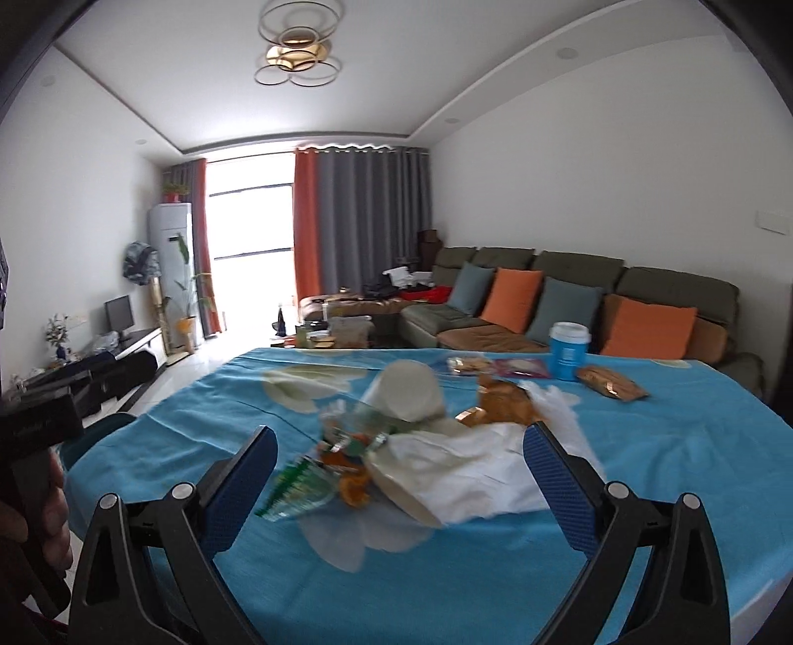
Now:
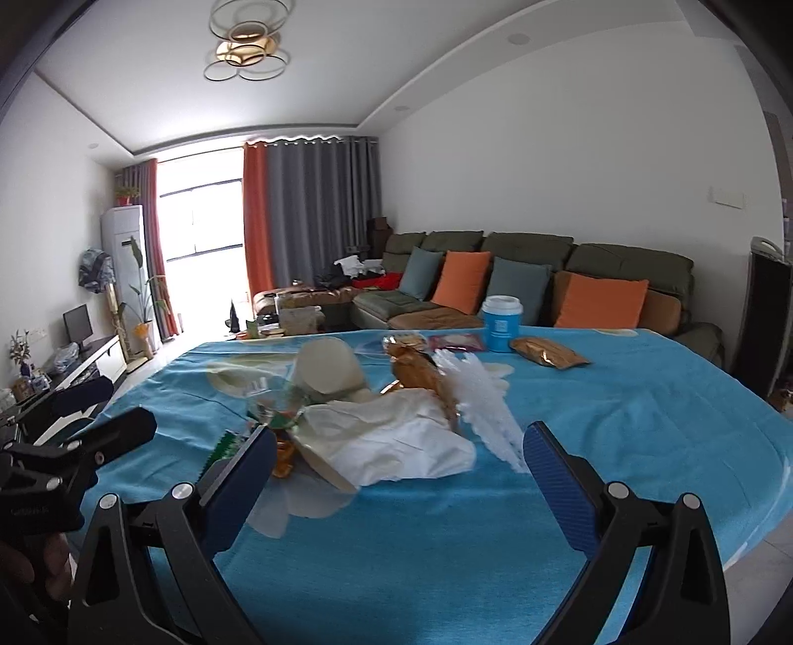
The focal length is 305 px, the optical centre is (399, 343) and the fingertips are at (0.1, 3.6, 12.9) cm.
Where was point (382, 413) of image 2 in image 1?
[475, 447]
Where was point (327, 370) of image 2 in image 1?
[411, 397]
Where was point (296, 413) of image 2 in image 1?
[374, 439]
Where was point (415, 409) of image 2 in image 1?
[507, 443]
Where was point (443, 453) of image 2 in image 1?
[528, 488]
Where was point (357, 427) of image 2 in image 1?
[447, 461]
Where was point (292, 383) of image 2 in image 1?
[371, 407]
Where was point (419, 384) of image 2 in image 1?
[507, 417]
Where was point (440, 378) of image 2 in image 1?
[535, 414]
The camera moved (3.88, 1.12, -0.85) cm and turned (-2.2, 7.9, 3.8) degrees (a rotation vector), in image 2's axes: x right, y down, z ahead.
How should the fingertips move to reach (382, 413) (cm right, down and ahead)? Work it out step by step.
In image 1: (475, 447)
Lens distortion: too large to triangulate
Depth by eye ≈ 19.7 cm
Right of the camera = (x - centre x) · depth / focal length = (382 - 399) · 19.7 / 305 = -1.1 cm
Down from the camera = (y - centre y) · depth / focal length = (413 - 343) · 19.7 / 305 = 4.5 cm
Offset = (right, down, depth) - fingertips = (-1.1, 4.5, 19.7) - (0.1, 3.6, 12.9) = (-1.2, 0.9, 6.8) cm
Is that point where the fingertips would close? no
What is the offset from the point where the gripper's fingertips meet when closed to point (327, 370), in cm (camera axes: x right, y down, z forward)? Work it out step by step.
In image 1: (411, 397)
Lens distortion: small
Without the rotation = (411, 397) rotated by (2.2, -7.9, -3.8) degrees = (372, 386)
Shift in x = 372 - 327 = 45 px
Pixels from centre = 372 - 399 = -27 px
Depth = (focal length · move right - pixels from centre · move ahead) / shift = (305 · 3.88 - (-27) · (-0.85)) / 45 = (1183.4 - 22.95) / 45 = 1160.45 / 45 = 25.8 cm
Right of the camera ≈ -6.2 cm
Down from the camera ≈ 2.4 cm
Offset = (right, down, depth) - fingertips = (-6.2, 2.4, 25.8) - (0.1, 3.6, 12.9) = (-6.3, -1.2, 12.9) cm
Is that point where the fingertips would close? no
